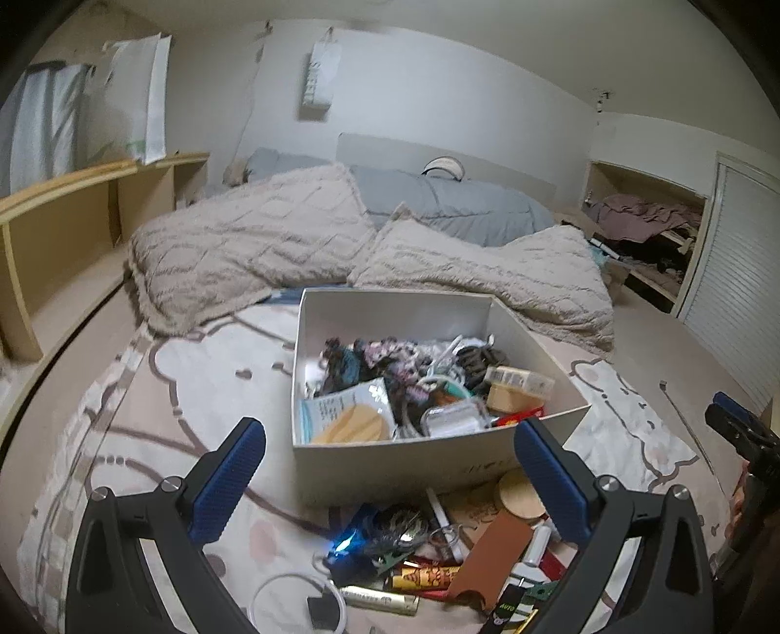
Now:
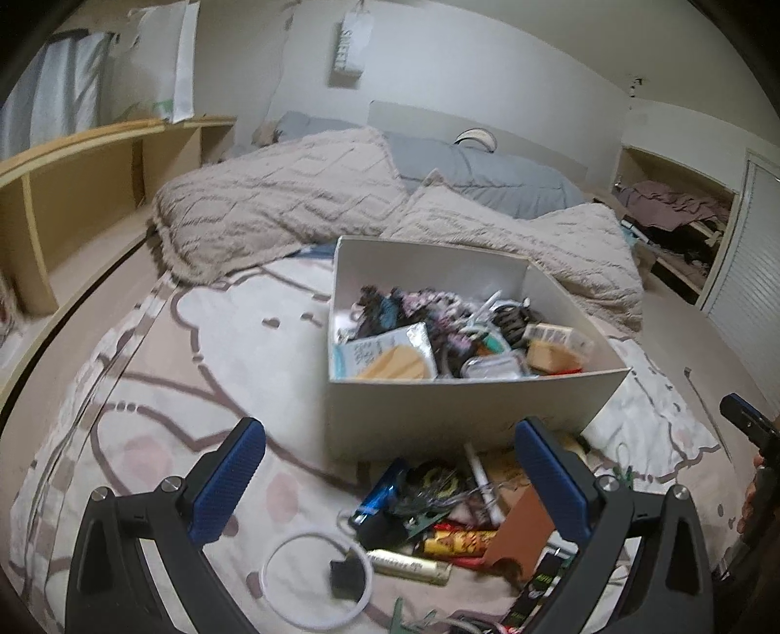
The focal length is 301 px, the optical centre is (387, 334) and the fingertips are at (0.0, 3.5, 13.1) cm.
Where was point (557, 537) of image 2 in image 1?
[522, 565]
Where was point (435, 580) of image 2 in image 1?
[404, 611]
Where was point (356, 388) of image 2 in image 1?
[319, 450]
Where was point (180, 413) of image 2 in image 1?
[165, 466]
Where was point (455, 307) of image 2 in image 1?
[414, 360]
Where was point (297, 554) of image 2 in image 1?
[279, 591]
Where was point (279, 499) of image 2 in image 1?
[259, 543]
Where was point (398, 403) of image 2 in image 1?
[357, 461]
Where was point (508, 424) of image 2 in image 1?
[468, 467]
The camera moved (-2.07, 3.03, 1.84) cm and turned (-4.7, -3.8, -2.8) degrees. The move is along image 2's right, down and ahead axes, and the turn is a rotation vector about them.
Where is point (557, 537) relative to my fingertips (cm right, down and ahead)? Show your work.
In image 1: (522, 565)
Lens distortion: too large to triangulate
Depth by eye ≈ 18.8 cm
Right of the camera ≈ 15.0 cm
Down from the camera ≈ 17.9 cm
Offset = (right, down, depth) − fingertips = (15.0, 17.9, 18.8) − (0.0, 3.5, 13.1) = (15.0, 14.4, 5.7) cm
If I closed now, would that point be between the fingertips? no
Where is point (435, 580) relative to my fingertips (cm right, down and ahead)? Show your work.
In image 1: (404, 611)
Lens distortion: too large to triangulate
Depth by eye ≈ 17.1 cm
Right of the camera ≈ 3.7 cm
Down from the camera ≈ 18.8 cm
Offset = (right, down, depth) − fingertips = (3.7, 18.8, 17.1) − (0.0, 3.5, 13.1) = (3.7, 15.3, 4.0) cm
If I closed now, would that point be between the fingertips? no
